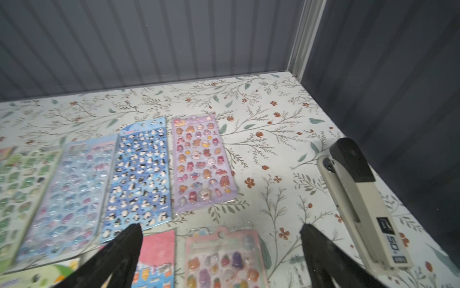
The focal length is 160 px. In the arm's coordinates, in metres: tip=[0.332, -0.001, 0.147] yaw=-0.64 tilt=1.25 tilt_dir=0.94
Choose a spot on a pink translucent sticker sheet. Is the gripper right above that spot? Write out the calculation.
Pink translucent sticker sheet: at (205, 186)
Spot straight below the gripper: (226, 274)
Gap right in the image ≈ -0.033 m
Gap up in the image ≈ 0.105 m
Image right, in the arm's axes = (cos(yaw), sin(yaw)) = (cos(-0.64), sin(-0.64)) = (0.802, -0.597)
Image up, in the arm's axes = (-sin(yaw), cos(yaw)) = (0.597, 0.802)
Move = gap right × image right + gap up × image up = -0.033 × (0.802, -0.597) + 0.105 × (0.597, 0.802) = (0.036, 0.104) m
Goal = tip + move = (0.332, -0.001) + (0.036, 0.104) = (0.368, 0.103) m
Length of the move = √(0.036² + 0.104²) = 0.110 m
Lined up (within 0.02 m)? 0.110 ≥ 0.02, so no
